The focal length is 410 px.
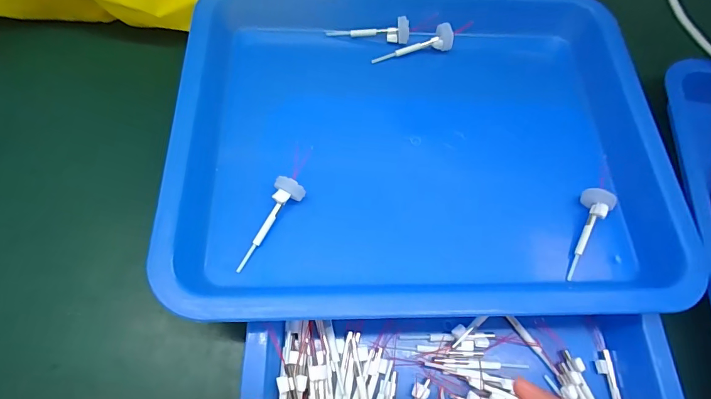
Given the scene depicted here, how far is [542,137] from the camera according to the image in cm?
31.6

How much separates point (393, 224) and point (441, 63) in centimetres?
14.1

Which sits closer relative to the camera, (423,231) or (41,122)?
(423,231)

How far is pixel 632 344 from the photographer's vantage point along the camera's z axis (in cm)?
26.7

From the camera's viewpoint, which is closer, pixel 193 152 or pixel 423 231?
pixel 193 152

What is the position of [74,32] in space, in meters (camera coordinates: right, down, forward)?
(-0.268, -0.159, 0.392)

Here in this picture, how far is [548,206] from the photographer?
11.73 inches

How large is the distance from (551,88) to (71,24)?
43.5cm

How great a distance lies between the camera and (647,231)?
10.73 inches

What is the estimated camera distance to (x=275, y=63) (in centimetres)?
32.2

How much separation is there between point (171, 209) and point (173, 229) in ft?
0.040

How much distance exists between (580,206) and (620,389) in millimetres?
123

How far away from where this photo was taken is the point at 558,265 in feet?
0.906

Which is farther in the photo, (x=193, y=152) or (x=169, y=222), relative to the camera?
(x=193, y=152)

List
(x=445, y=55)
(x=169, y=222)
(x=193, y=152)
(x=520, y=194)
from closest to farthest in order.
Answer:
(x=169, y=222) < (x=193, y=152) < (x=520, y=194) < (x=445, y=55)

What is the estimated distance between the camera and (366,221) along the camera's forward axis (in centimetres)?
30.9

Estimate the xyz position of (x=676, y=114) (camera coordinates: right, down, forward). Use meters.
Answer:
(0.263, -0.070, 0.337)

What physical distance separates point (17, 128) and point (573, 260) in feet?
1.612

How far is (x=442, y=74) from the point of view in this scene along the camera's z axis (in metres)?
0.340

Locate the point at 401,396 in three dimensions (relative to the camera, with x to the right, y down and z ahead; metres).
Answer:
(0.029, 0.126, 0.262)

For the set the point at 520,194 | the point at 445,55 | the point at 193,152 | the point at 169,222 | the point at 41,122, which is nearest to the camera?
the point at 169,222

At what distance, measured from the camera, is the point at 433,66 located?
340mm

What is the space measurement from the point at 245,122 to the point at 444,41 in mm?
172
